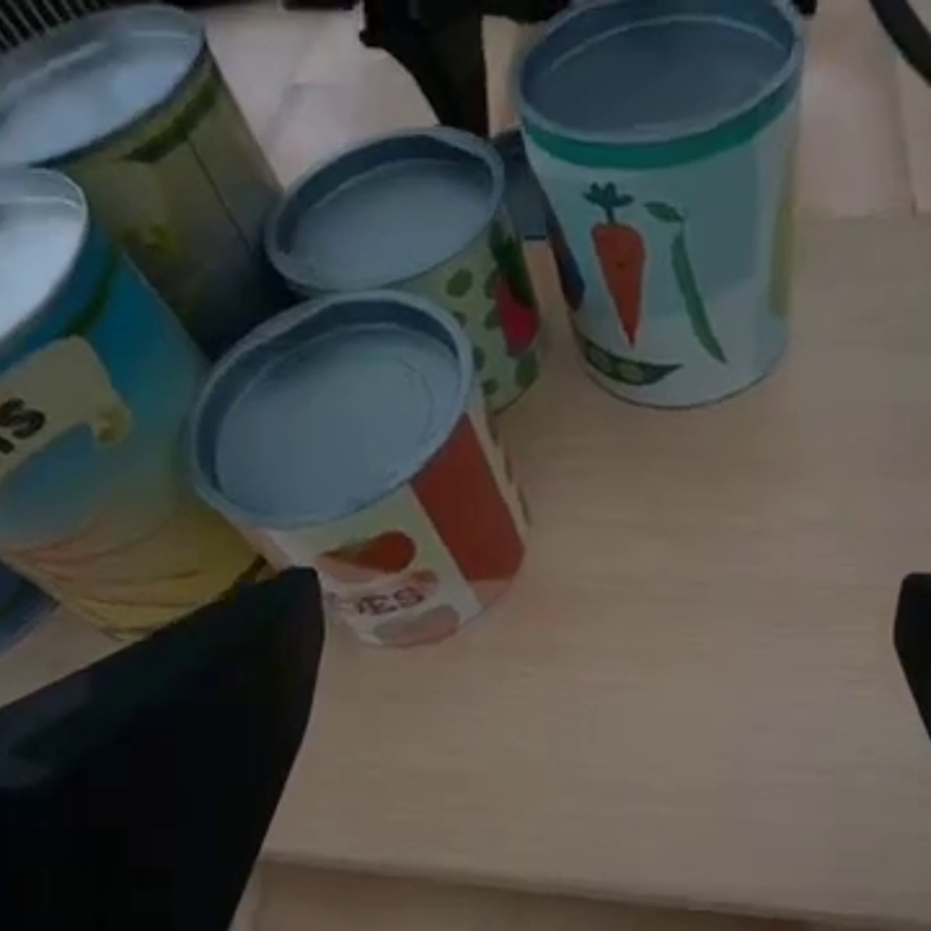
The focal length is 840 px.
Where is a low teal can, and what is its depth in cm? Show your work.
Position in the image: (658, 78)
Endpoints: (549, 204), (792, 204)
Apparent size = 792 - 549 = 243 px
True size: about 5.5 cm
Distance = focal length * true size / apparent size = 840 * 5.5 / 243 = 19.0 cm
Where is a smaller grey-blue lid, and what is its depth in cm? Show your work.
Position in the image: (329, 409)
Endpoints: (198, 482), (461, 332)
Apparent size = sqrt((461 - 198)^2 + (482 - 332)^2) = 303 px
True size: about 6.3 cm
Distance = focal length * true size / apparent size = 840 * 6.3 / 303 = 17.5 cm
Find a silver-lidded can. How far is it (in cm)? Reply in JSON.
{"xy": [107, 104], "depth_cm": 18.9}
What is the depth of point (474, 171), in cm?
22.1
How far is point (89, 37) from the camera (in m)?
0.211
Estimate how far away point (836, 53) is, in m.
0.402
